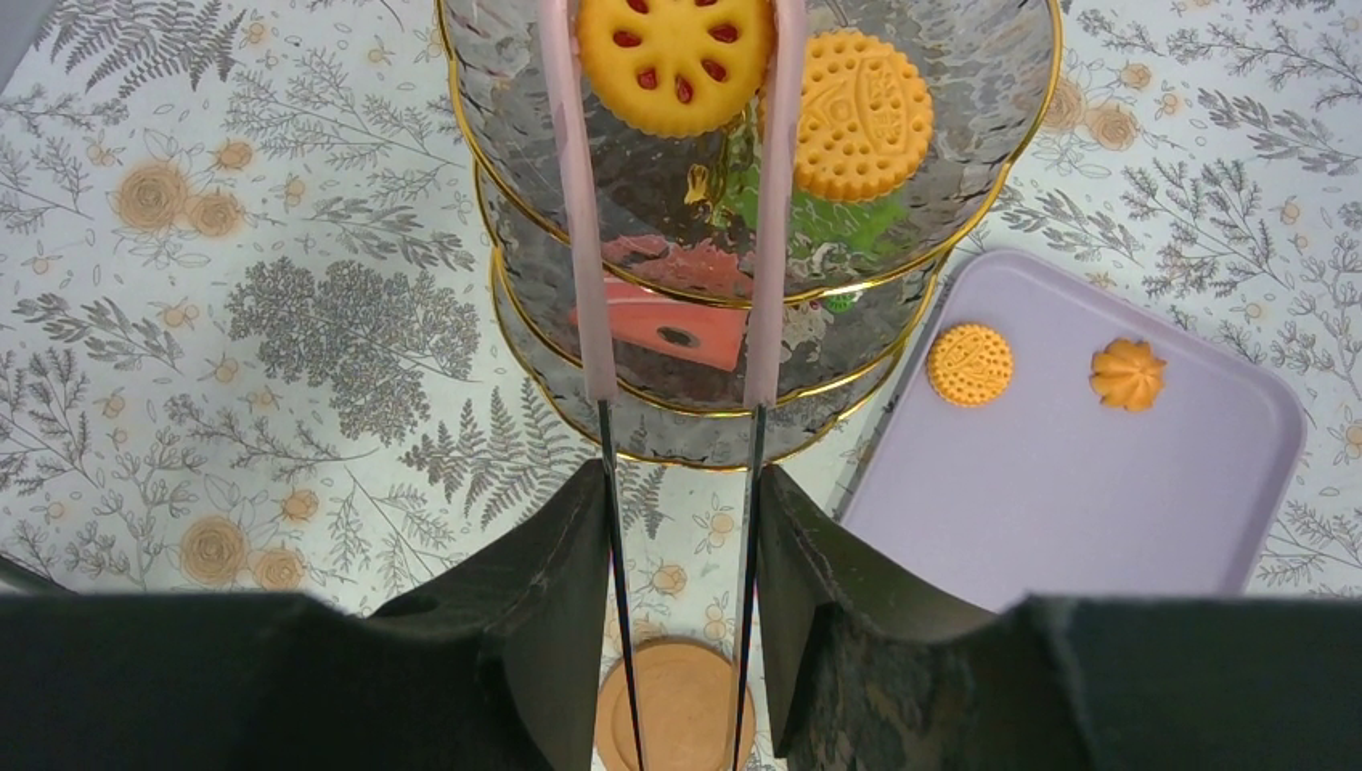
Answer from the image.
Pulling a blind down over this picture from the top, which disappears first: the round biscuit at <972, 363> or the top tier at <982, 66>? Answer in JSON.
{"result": "the top tier"}
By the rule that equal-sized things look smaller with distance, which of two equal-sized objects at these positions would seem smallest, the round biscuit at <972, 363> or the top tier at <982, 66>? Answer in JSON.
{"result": "the round biscuit"}
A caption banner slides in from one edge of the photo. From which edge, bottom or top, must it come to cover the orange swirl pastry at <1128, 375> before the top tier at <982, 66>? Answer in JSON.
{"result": "bottom"}
